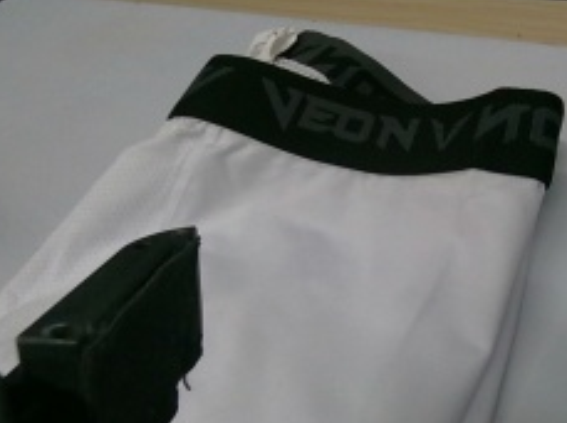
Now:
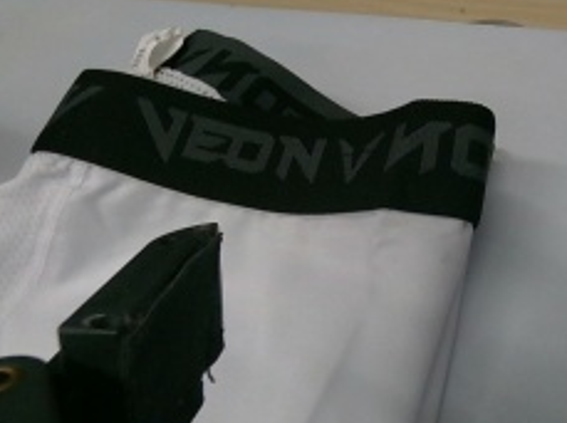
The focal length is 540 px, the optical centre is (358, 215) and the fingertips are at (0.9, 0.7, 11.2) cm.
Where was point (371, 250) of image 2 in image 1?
[460, 202]
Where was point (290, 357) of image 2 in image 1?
[390, 284]
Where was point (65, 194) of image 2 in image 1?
[200, 150]
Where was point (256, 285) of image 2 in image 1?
[359, 230]
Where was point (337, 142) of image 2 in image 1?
[430, 121]
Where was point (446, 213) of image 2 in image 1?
[526, 174]
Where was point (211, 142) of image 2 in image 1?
[322, 116]
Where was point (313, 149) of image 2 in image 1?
[408, 126]
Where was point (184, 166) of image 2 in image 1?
[299, 134]
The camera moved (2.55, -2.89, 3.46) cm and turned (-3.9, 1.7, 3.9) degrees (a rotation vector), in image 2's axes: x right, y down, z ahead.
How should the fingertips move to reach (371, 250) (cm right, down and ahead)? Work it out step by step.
Match in image 1: (460, 202)
Lens distortion: small
Without the rotation = (460, 202) rotated by (3.9, -1.7, -3.9) degrees = (442, 159)
Parallax in y = 159 - 250 = -91 px
Pixels from centre = 159 - 215 = -56 px
Depth = (focal length × move down - pixels from centre × move ahead) / parallax = (540 × (-2.89) - (-56) × 3.46) / (-91) = (-1560.6 - (-193.76)) / (-91) = -1366.84 / (-91) = 15.0 cm
Right of the camera = (x - centre x) × depth / focal length = (371 - 358) × 15.0 / 540 = 0.4 cm
Down from the camera = (y - centre y) × depth / focal length = (250 - 215) × 15.0 / 540 = 1.0 cm
From the fingertips = (right, down, depth) - fingertips = (0.4, 1.0, 15.0) - (0.9, 0.7, 11.2) = (-0.5, 0.3, 3.8) cm
Between the fingers? no
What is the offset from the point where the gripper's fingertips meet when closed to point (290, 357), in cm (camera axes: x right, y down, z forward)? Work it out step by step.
Match in image 1: (390, 284)
Lens distortion: small
Without the rotation = (390, 284) rotated by (3.9, -1.7, -3.9) degrees = (377, 245)
Parallax in y = 245 - 357 = -112 px
Pixels from centre = 245 - 215 = 30 px
Depth = (focal length × move down - pixels from centre × move ahead) / parallax = (540 × (-2.89) - 30 × 3.46) / (-112) = (-1560.6 - 103.8) / (-112) = -1664.4 / (-112) = 14.9 cm
Right of the camera = (x - centre x) × depth / focal length = (290 - 358) × 14.9 / 540 = -1.9 cm
Down from the camera = (y - centre y) × depth / focal length = (357 - 215) × 14.9 / 540 = 3.9 cm
From the fingertips = (right, down, depth) - fingertips = (-1.9, 3.9, 14.9) - (0.9, 0.7, 11.2) = (-2.8, 3.2, 3.7) cm
Between the fingers? no
